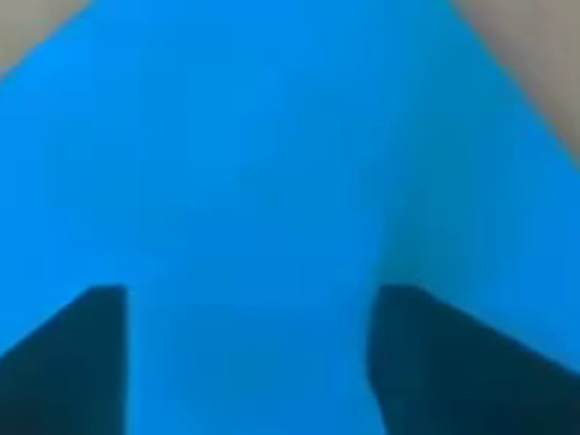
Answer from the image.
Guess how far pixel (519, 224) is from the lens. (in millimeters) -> 102 millimeters
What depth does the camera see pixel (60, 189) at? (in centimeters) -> 10.4 centimeters
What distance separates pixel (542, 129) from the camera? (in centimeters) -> 10.1 centimeters
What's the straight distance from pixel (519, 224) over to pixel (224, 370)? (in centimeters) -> 3.5 centimeters
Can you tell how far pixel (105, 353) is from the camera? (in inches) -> 3.4 inches
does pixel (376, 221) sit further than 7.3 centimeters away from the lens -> yep
